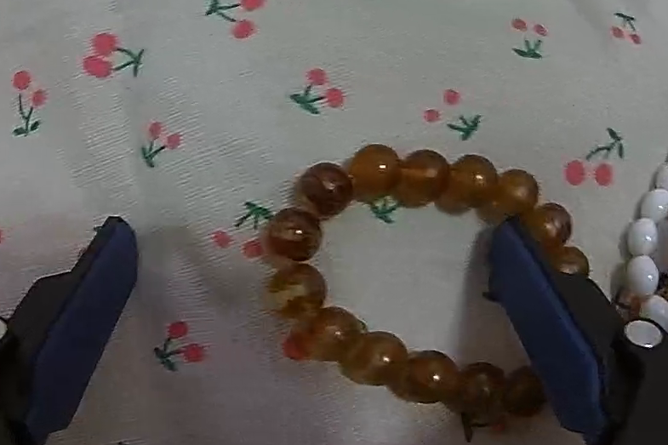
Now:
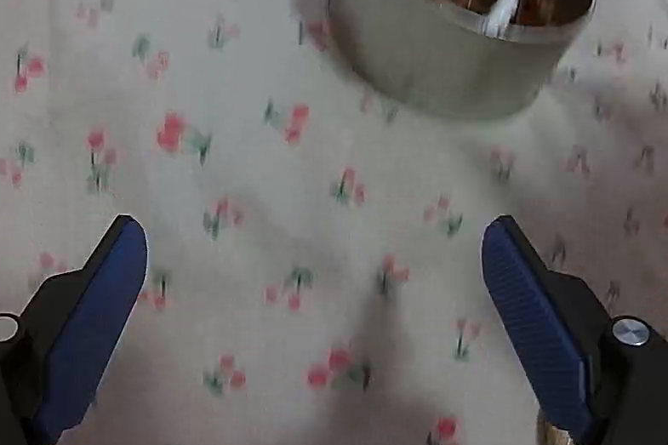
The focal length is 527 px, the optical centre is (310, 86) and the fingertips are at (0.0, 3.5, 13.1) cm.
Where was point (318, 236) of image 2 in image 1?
[283, 155]
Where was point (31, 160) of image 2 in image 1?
out of view
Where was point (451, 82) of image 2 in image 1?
out of view
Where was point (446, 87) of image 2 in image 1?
out of view
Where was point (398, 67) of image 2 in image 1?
out of view
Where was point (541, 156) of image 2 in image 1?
[578, 25]
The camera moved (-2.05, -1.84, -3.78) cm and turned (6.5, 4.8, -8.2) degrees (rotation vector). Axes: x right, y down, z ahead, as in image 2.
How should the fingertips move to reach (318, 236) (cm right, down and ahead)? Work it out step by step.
In image 1: (283, 155)
Lens distortion: small
Corrected for the turn = (283, 155) rotated by (-6.5, -4.8, 8.2) degrees = (223, 210)
Shift in x = 223 − 318 = -95 px
Pixels from centre = 223 − 310 = -87 px
Depth = (focal length × move right − pixels from centre × move ahead) / shift = (527 × (-2.05) − (-87) × (-3.78)) / (-95) = (-1080.35 − 328.86) / (-95) = -1409.21 / (-95) = 14.8 cm
Right of the camera = (x − centre x) × depth / focal length = (318 − 310) × 14.8 / 527 = 0.2 cm
Down from the camera = (y − centre y) × depth / focal length = (236 − 86) × 14.8 / 527 = 4.2 cm
From the fingertips = (right, down, depth) − fingertips = (0.2, 4.2, 14.8) − (0.0, 3.5, 13.1) = (0.2, 0.7, 1.7) cm
Would the fingertips close on that exact spot? maybe
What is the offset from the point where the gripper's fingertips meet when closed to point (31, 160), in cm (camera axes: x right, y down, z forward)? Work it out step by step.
In image 1: out of view, so can't triangulate
Estimated depth ≈ 15.1 cm
Right of the camera ≈ -9.0 cm
Down from the camera ≈ 2.4 cm
From the fingertips = (right, down, depth) − fingertips = (-9.0, 2.4, 15.1) − (0.0, 3.5, 13.1) = (-9.0, -1.1, 2.0) cm
Would the fingertips close on that exact spot? no
